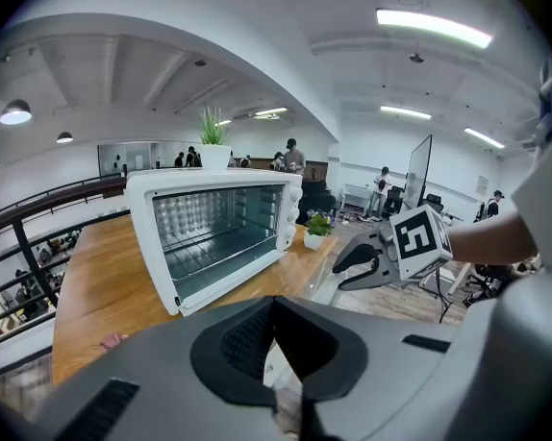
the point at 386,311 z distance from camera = 1.02 m
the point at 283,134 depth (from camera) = 4.61 m
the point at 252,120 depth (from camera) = 4.79 m
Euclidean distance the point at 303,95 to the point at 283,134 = 2.77 m
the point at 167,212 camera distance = 0.37 m
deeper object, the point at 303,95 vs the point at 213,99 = the point at 213,99
